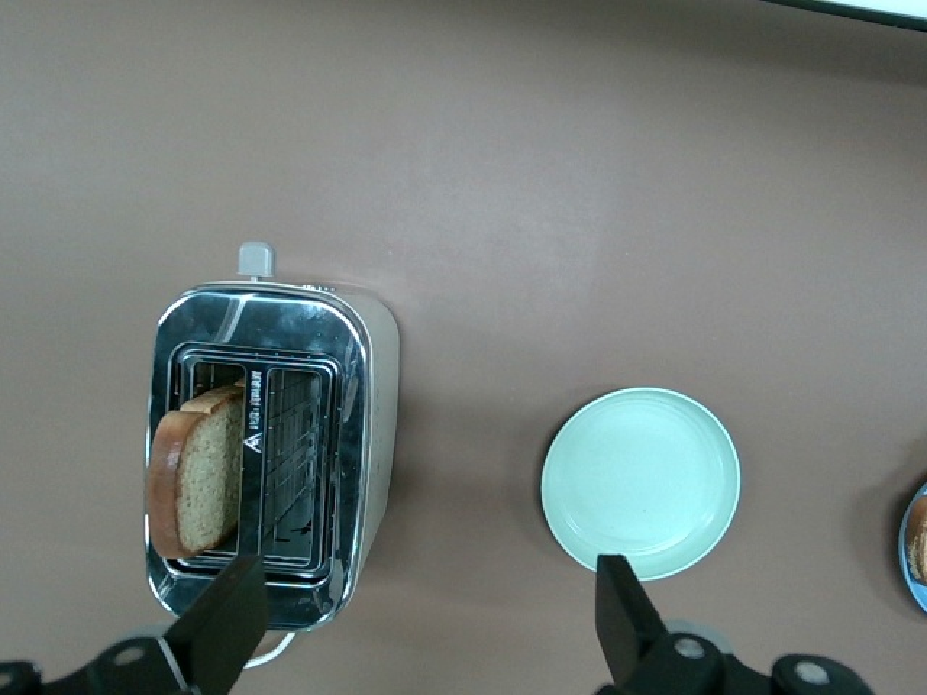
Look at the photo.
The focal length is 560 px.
Would moving the blue plate at pixel (642, 466) left or right bring it to the horizontal centre of the image? Answer: left
Looking across the image horizontally, which side of the slice are the gripper fingers on? Answer: right
Will the fingertips go beyond the blue plate at pixel (642, 466) if the gripper is pushed forward 0.3 meters? Answer: no
If the robot picked up the slice and set it down at the blue plate at pixel (642, 466), would the object move farther from the camera or closer to the camera? Answer: farther
